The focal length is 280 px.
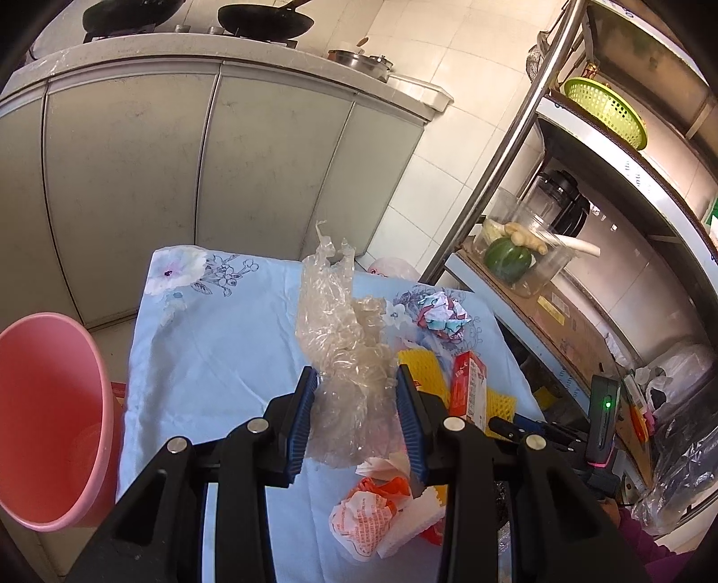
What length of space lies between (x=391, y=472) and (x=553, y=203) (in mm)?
707

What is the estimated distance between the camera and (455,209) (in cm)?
91.8

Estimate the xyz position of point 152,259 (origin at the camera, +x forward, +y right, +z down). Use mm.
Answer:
(266, -248, -54)

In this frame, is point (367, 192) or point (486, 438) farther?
point (367, 192)

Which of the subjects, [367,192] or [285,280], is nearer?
[285,280]

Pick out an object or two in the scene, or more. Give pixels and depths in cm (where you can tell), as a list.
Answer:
- metal shelf rack (619, 159)
- blue flowered tablecloth (216, 341): 24.4 cm
- crumpled clear plastic bag (346, 337)
- pink bin (50, 422)

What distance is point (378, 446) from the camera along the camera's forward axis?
102mm

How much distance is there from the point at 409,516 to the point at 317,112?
81.2 cm

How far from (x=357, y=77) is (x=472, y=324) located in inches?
26.85

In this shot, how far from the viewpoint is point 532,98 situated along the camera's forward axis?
0.33 meters

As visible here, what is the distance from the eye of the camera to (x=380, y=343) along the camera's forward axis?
0.12 meters

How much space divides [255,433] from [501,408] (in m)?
0.32

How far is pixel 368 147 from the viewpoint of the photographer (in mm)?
805

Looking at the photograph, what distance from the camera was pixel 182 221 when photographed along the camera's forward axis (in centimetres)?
57.6

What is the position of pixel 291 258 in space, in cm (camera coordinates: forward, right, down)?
(97.4, -23.7, -16.8)

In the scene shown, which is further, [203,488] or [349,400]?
[349,400]

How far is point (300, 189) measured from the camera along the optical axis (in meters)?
0.77

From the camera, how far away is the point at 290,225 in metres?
0.85
